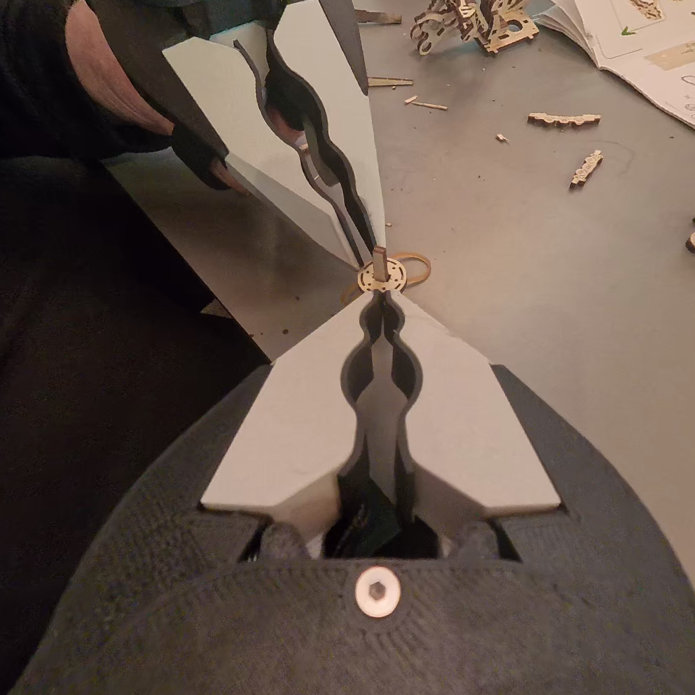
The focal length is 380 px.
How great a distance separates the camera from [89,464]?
0.185 meters

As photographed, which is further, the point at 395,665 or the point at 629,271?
the point at 629,271

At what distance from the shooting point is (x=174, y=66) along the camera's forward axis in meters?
0.137

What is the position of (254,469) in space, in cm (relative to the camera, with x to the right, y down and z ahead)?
(-1.6, 2.2, 7.2)

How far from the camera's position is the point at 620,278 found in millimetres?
161

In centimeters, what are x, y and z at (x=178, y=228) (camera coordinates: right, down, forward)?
(-9.8, -7.2, 23.2)

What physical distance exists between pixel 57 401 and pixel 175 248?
0.096 meters

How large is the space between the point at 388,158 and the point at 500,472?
8.54 inches

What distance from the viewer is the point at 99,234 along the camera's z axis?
25.8cm

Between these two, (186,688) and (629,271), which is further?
(629,271)

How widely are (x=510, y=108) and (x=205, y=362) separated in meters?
0.247

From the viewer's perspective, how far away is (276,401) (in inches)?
3.41

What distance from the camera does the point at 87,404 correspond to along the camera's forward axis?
0.198m

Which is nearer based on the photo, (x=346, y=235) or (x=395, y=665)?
(x=395, y=665)

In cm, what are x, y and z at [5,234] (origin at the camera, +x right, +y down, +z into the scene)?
(-21.2, -7.3, 25.7)

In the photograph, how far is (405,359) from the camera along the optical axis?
10.1 centimetres

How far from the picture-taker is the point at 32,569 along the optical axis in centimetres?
16.8

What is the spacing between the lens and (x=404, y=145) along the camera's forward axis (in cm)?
23.5

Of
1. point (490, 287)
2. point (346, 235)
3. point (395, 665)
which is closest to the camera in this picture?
point (395, 665)

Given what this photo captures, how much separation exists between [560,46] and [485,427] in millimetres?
332

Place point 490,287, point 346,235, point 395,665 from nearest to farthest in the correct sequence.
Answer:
point 395,665 < point 346,235 < point 490,287

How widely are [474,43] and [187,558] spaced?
373 mm

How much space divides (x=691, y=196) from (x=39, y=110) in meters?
0.358
